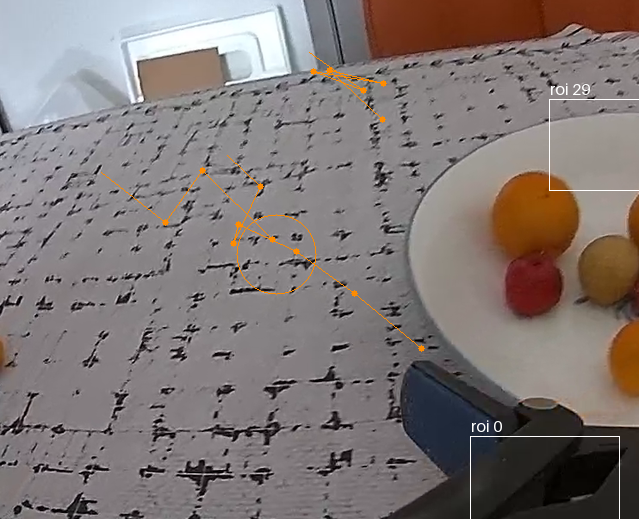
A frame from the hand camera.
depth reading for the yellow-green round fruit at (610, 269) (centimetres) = 23.4
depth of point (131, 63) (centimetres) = 173.6
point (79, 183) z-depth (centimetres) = 44.1
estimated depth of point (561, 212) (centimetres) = 25.4
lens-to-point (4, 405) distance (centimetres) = 25.8
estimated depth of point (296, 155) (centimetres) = 40.8
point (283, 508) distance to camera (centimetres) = 20.0
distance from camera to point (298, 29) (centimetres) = 170.9
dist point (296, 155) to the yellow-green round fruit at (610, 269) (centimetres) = 22.8
